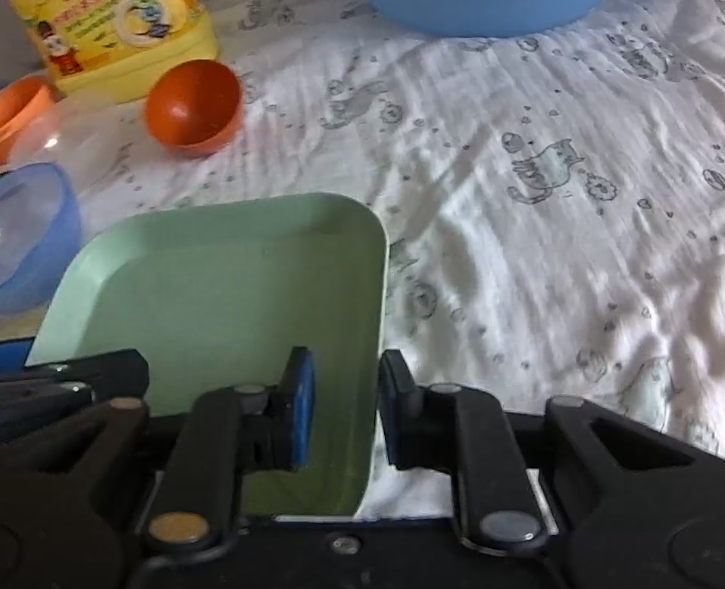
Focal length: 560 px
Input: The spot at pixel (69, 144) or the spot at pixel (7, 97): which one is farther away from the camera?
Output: spot at pixel (7, 97)
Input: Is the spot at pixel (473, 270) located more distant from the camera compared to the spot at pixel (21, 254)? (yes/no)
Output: no
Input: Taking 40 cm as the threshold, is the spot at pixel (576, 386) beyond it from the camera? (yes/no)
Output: no
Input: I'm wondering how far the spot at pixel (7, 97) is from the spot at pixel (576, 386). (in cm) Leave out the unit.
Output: 54.5
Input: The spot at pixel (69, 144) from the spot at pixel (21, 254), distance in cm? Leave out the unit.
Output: 10.5
